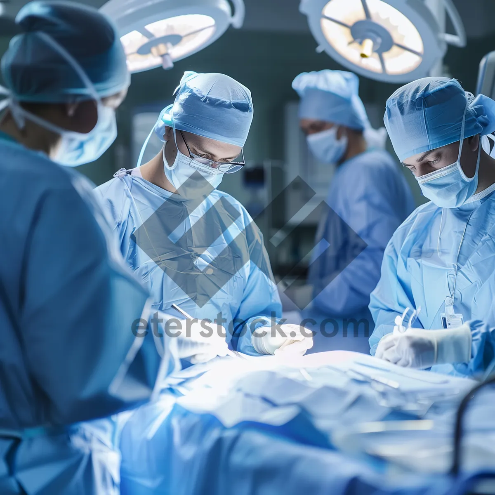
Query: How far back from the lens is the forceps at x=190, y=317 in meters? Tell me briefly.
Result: Roughly 1.91 m.
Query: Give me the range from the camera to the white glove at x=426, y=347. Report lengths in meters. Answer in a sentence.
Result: It's 1.73 m away.
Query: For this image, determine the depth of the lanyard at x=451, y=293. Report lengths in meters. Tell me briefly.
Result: 1.92 m or so.
